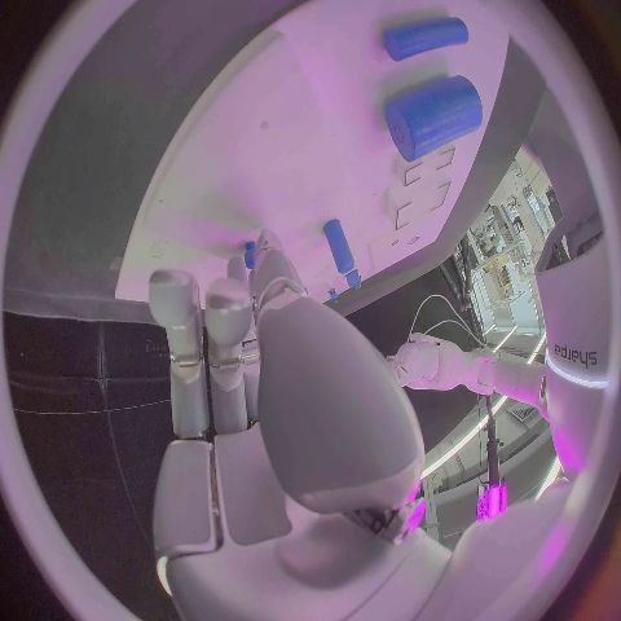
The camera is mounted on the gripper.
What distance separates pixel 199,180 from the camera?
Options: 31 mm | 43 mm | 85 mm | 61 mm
85 mm

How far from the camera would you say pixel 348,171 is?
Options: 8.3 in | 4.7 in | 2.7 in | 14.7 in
4.7 in

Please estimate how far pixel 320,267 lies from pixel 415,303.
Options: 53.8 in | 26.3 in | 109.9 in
26.3 in

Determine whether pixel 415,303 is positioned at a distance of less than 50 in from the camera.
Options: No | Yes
Yes

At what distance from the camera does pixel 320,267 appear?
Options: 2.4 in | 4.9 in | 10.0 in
10.0 in

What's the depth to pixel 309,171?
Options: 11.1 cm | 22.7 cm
11.1 cm

